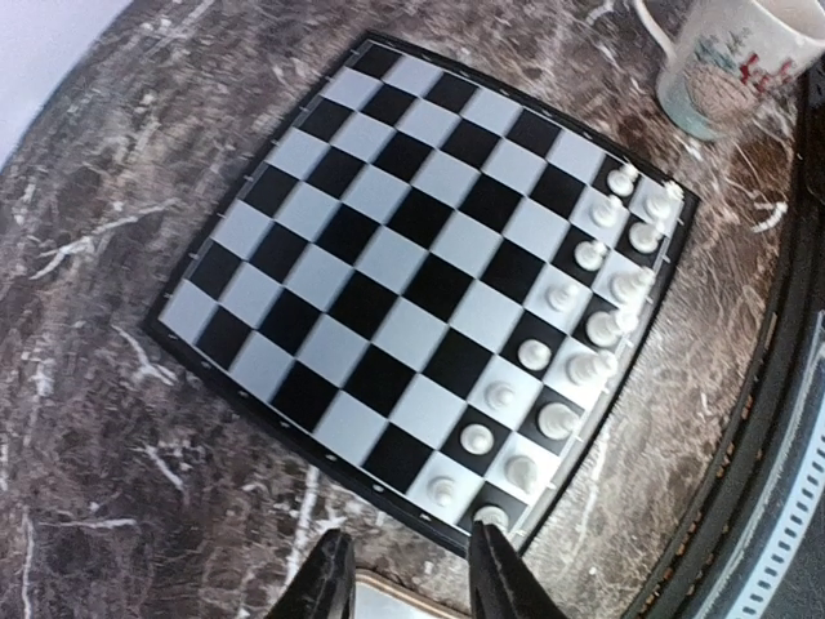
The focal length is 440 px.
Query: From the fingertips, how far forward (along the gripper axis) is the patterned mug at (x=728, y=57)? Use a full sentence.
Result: The along-axis distance from the fingertips to the patterned mug at (x=728, y=57) works out to 7 in.
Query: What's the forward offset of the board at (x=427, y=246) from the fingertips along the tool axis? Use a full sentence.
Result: Looking down the gripper's axis, the fingertips are behind the board at (x=427, y=246) by 7 in.
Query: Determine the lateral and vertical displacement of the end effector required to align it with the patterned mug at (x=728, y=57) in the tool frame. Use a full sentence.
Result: The sideways and vertical offset from the gripper's axis to the patterned mug at (x=728, y=57) is 8 in right and 6 in up.
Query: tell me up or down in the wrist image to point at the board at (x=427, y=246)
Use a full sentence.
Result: For pointing at the board at (x=427, y=246), the required shift in the wrist image is up.
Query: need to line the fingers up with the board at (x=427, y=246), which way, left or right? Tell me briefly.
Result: Measured against the claw, the board at (x=427, y=246) lies right.
